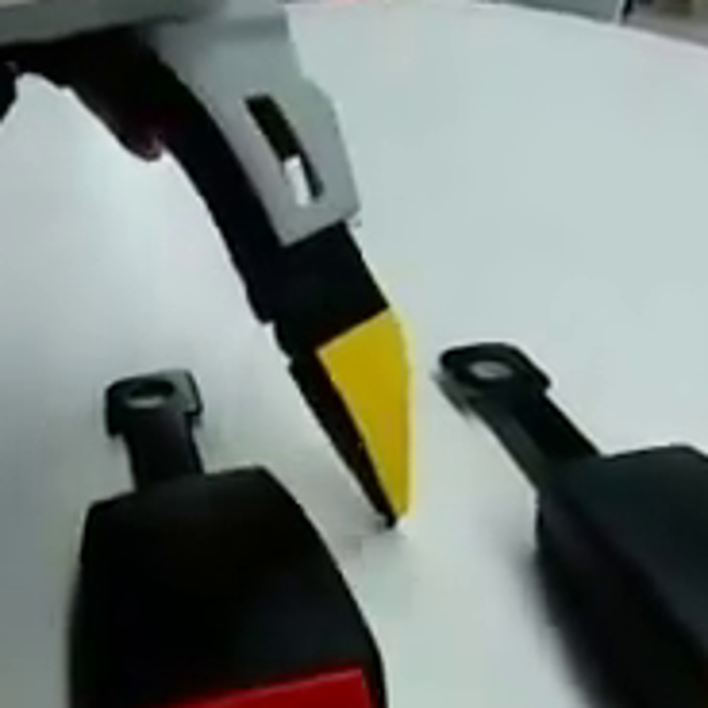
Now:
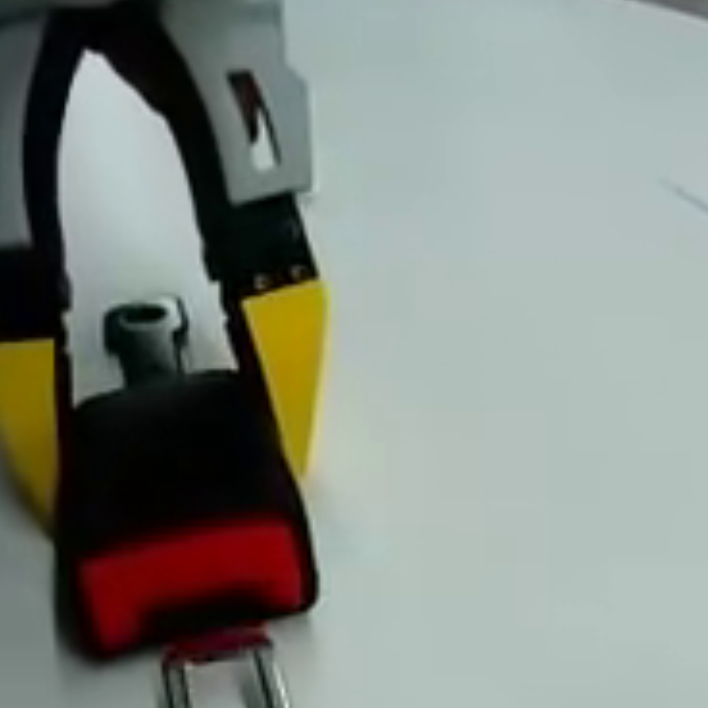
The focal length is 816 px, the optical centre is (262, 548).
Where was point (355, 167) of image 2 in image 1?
[589, 224]
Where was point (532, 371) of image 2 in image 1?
out of view
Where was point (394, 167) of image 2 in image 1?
[623, 227]
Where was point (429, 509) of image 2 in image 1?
out of view
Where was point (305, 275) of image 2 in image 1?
moved
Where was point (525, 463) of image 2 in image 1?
out of view
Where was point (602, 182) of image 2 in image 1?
out of view
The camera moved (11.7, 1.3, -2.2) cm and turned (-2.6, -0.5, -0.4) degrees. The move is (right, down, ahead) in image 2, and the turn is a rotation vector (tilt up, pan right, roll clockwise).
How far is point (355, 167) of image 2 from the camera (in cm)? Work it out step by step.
Match in image 1: (589, 224)
Lens distortion: too large to triangulate
Estimated depth ≈ 36.4 cm
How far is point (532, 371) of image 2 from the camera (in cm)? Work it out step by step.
Match in image 1: out of view, so can't triangulate
Estimated depth ≈ 22.8 cm
